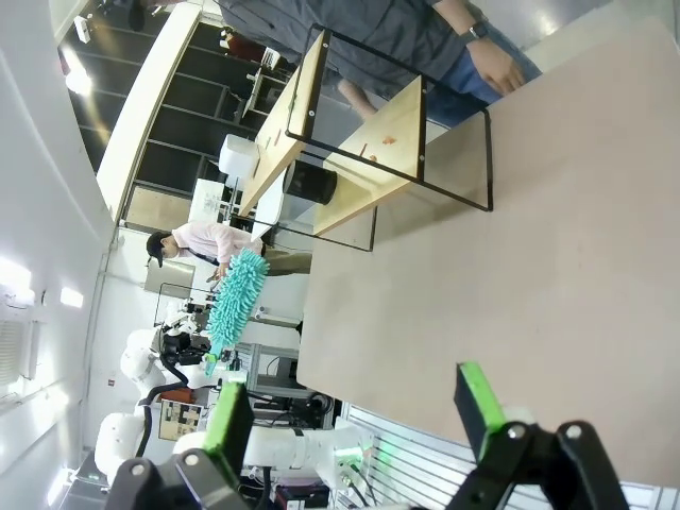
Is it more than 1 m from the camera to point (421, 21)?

no

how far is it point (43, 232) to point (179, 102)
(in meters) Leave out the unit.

3.77

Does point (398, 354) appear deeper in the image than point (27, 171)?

no

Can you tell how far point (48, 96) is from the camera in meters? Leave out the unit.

1.87

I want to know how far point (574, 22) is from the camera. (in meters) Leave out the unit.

1.33

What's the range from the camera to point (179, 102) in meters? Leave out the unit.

5.45

